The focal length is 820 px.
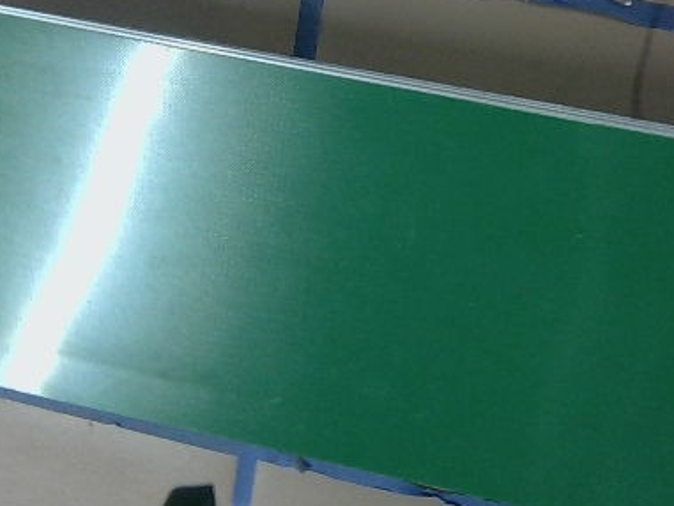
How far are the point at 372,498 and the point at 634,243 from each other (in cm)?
20.1

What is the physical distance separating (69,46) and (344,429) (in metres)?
0.176

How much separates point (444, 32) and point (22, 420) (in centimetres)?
29.4

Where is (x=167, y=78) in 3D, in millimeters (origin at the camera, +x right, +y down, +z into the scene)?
(-62, -64, 302)

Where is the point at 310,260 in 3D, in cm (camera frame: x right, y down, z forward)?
(-1.0, 0.3, 30.9)

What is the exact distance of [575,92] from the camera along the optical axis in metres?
0.336

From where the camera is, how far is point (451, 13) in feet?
1.112

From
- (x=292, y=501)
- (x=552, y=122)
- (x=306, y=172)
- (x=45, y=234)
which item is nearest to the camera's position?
(x=552, y=122)

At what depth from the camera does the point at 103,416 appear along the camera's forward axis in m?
0.435

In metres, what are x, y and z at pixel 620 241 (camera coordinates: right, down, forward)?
(0.099, -0.004, 0.282)

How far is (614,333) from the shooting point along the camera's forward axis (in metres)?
0.291

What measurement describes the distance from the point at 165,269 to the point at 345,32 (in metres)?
0.126

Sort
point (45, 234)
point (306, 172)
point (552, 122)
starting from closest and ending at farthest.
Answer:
1. point (552, 122)
2. point (306, 172)
3. point (45, 234)

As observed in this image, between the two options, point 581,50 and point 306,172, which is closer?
point 306,172

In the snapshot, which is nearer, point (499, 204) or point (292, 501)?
point (499, 204)

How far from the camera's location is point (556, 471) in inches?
12.11

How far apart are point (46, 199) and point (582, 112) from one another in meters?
0.204

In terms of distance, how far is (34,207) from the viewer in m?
0.327

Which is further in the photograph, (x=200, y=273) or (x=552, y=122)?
(x=200, y=273)

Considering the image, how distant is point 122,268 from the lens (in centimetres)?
32.6

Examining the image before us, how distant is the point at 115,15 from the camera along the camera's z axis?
0.372m

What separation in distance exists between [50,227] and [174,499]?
208 millimetres

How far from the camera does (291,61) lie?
0.970ft
